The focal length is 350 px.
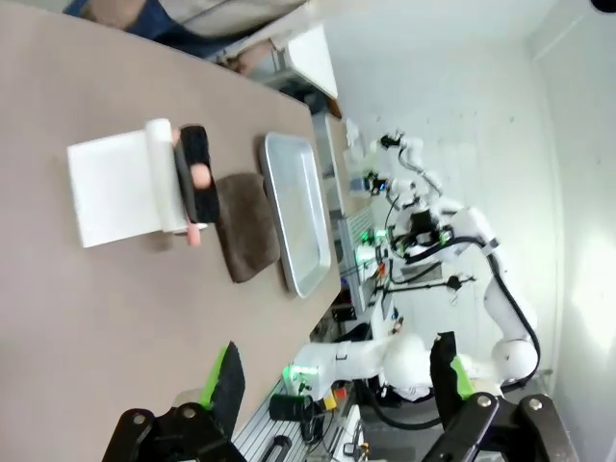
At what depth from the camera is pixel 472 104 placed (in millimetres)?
3186

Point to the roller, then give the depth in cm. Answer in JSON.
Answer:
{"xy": [184, 178], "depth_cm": 29.6}

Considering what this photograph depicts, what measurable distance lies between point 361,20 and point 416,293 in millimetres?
2798

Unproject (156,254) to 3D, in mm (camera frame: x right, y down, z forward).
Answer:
(-186, 23, 400)

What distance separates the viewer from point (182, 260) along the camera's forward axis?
0.446m

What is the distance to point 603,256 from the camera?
2125mm

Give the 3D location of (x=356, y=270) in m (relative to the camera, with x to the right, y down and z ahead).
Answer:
(0.285, 0.210, 2.064)

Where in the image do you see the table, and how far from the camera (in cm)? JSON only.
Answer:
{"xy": [77, 318], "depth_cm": 27.9}

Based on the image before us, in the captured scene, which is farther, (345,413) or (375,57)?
(375,57)

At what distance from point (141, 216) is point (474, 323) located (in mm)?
3777

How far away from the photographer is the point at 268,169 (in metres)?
0.683

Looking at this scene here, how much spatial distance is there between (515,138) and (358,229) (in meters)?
2.191

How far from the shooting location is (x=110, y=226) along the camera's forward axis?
12.04 inches

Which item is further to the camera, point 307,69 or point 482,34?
point 482,34

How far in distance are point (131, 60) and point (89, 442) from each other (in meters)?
0.450

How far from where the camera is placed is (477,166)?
3.277 meters

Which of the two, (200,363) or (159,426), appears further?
(200,363)

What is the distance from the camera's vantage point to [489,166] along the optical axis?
10.614 feet

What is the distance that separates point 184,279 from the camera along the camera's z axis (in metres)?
0.444
